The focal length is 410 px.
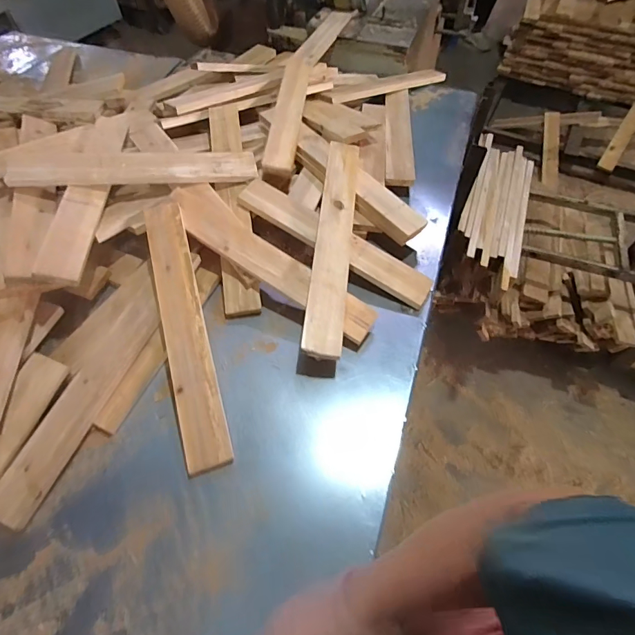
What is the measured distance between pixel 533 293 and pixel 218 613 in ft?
3.991

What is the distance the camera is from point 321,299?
29.11 inches

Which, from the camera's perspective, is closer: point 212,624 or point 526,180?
point 212,624

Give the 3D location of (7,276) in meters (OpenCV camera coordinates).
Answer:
(-0.521, -0.071, 0.679)

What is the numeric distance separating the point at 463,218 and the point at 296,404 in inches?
31.39

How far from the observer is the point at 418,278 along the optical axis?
33.22 inches

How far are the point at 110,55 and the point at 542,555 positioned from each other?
2.047 meters

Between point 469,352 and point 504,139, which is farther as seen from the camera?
point 504,139

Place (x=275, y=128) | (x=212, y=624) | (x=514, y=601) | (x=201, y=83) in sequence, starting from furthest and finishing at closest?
(x=201, y=83) → (x=275, y=128) → (x=212, y=624) → (x=514, y=601)

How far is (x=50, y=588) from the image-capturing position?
600 millimetres

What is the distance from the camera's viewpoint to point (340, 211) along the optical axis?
83.4 centimetres

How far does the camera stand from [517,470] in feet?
4.669

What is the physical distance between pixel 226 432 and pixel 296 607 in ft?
0.915

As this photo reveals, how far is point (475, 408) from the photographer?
1.529 meters

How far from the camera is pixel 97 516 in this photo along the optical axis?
64.3 cm

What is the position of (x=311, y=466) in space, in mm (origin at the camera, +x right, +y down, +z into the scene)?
(-10, 227, 661)

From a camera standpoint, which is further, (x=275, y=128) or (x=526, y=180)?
(x=526, y=180)

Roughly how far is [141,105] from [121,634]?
1.194 m

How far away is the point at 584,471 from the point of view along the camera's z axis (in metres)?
1.428

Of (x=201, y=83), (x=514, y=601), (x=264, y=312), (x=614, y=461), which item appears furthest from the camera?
(x=614, y=461)

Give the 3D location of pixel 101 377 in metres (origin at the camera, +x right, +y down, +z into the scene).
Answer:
(-0.373, 0.100, 0.717)

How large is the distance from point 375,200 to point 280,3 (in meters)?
1.221

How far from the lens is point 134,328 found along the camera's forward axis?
75.5cm
